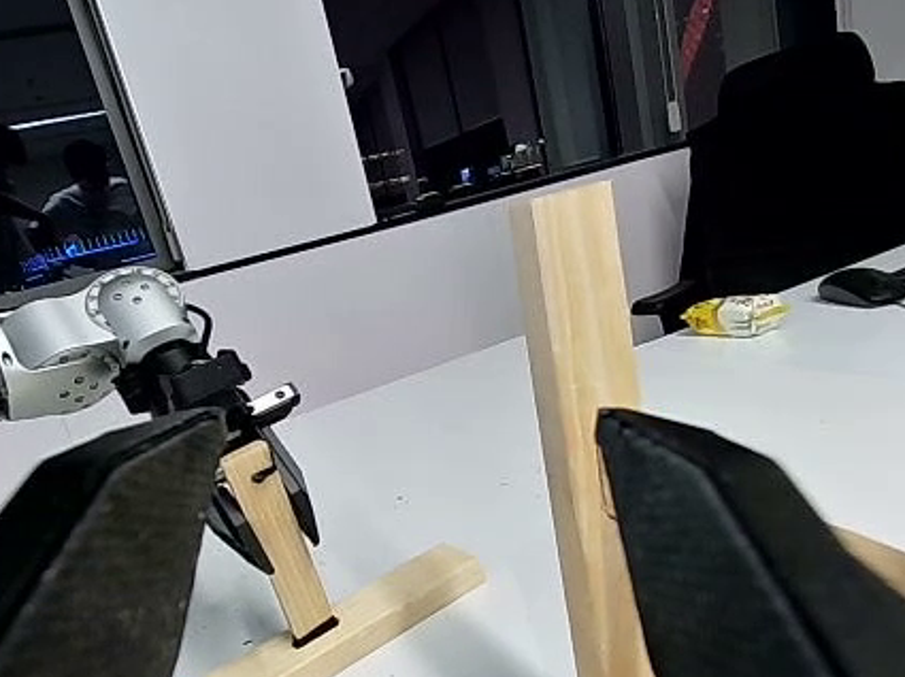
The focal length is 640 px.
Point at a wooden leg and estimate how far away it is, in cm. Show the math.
Pixel: (248, 469)
Endpoints: (241, 447), (315, 635)
Apparent size = √((315 − 241)² + (635 − 447)²) = 202 px
Actual size ≈ 11.9 cm
Distance = focal length × actual size / apparent size = 640 × 11.9 / 202 = 37.7 cm
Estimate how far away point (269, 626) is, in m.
0.42
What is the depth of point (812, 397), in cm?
55.8
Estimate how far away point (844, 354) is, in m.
0.64
